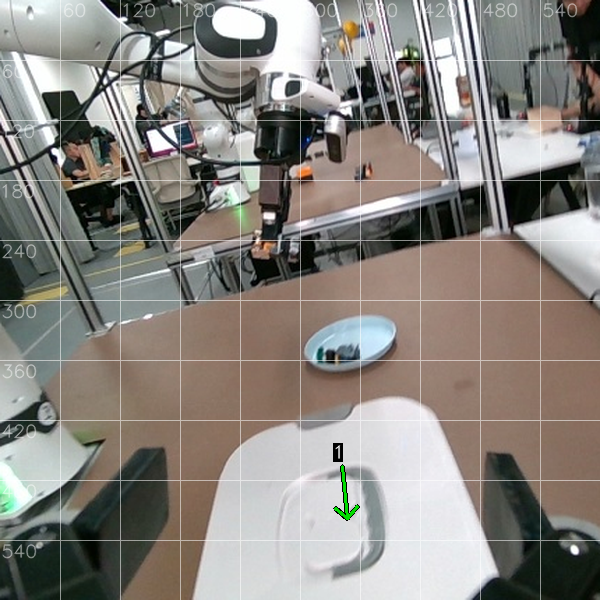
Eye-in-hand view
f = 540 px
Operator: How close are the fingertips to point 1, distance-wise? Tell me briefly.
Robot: Approximately 34.3 cm.
